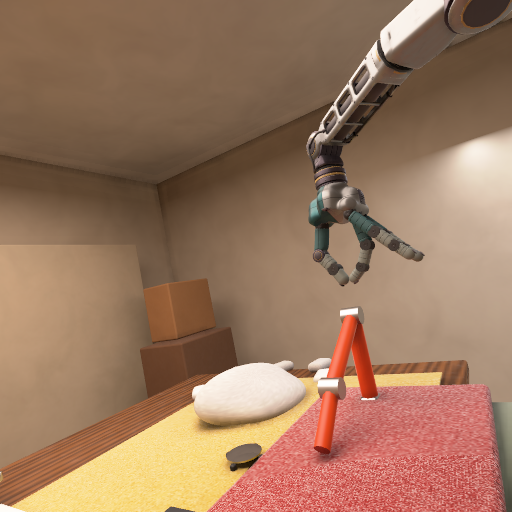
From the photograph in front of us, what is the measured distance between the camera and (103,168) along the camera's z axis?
3412 millimetres

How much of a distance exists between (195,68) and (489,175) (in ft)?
6.93

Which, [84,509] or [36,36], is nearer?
[84,509]

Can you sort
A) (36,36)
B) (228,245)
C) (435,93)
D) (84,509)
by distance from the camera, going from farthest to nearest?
(228,245) → (435,93) → (36,36) → (84,509)

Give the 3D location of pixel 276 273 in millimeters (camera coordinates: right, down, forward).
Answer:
(195, 167, 3340)

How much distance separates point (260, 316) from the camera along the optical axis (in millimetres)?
3447

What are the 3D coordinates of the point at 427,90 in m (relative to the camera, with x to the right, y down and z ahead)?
(1.284, -1.239, 2.628)

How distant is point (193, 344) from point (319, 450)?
1828 millimetres

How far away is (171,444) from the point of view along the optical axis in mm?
1175

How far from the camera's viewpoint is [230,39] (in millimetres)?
2023

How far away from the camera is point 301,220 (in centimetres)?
319.0

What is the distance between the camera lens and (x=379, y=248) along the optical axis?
2841 mm

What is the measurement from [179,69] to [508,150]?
2245 mm

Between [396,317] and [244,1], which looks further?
[396,317]

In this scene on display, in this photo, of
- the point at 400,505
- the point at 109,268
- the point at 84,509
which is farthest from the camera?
the point at 109,268

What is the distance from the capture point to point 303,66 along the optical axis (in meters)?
2.42

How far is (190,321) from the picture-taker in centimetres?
289.6

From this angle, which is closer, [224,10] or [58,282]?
[224,10]

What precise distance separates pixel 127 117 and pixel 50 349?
1.77 meters

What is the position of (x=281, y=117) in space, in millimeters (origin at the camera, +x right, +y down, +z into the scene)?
(226, -1225, 3106)

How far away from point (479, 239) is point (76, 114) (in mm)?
2962

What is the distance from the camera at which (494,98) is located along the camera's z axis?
2.42 m

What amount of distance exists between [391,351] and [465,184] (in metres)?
1.38
